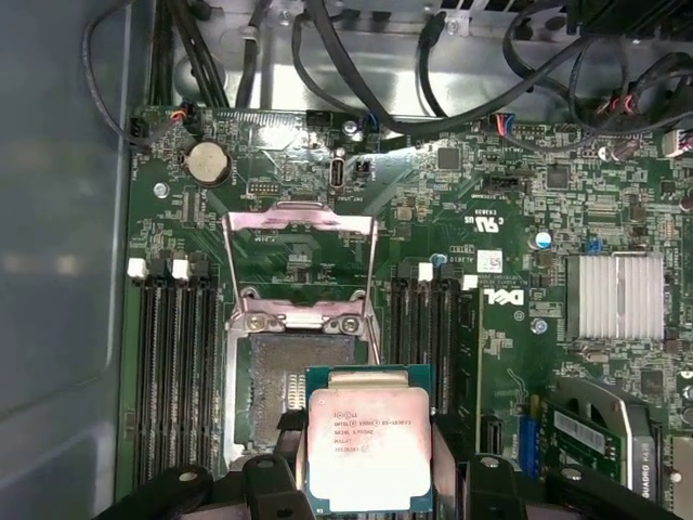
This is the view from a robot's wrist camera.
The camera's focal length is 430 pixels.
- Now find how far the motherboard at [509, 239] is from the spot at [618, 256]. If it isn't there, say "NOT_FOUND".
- approximately 5.7 centimeters
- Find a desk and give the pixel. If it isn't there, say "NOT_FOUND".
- NOT_FOUND
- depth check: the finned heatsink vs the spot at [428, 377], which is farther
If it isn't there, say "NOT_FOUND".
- the finned heatsink
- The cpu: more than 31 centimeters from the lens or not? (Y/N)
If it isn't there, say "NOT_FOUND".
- N
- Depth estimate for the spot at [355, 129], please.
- approximately 22.2 centimeters
